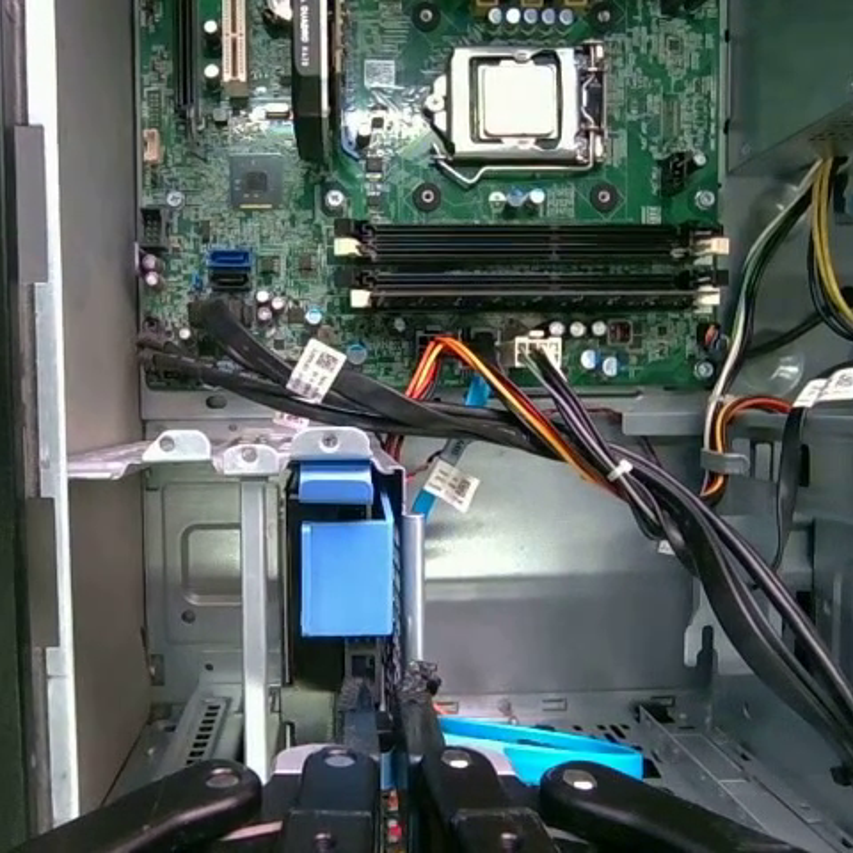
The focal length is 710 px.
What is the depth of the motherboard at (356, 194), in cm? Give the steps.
Physical size ≈ 24.2 cm
Edges: (141, 194), (717, 194)
Size in the image = 717 − 141 = 576 px
Depth = focal length × physical size / size in the image = 710 × 24.2 / 576 = 29.8 cm
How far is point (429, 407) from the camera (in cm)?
23.2
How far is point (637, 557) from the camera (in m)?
0.321
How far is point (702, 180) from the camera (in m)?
0.297
